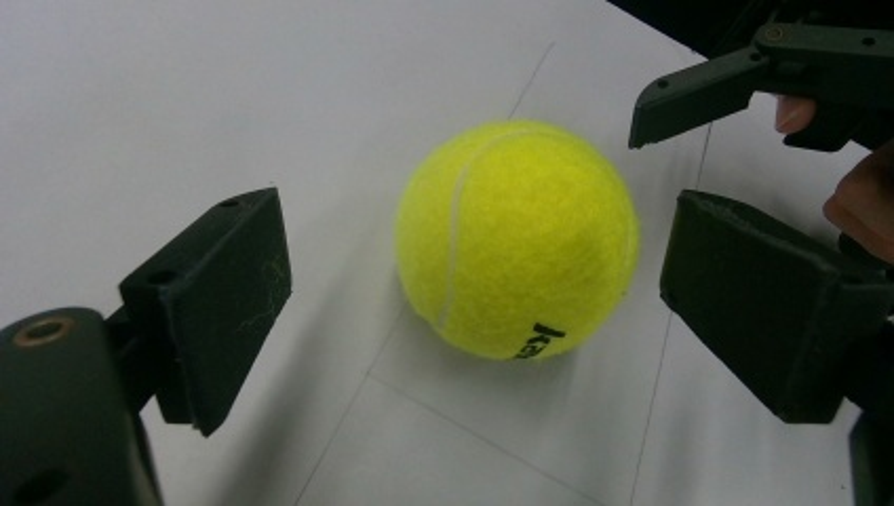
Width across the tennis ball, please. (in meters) Approx. 0.061 m.
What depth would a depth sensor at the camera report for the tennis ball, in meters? Approx. 0.100 m.
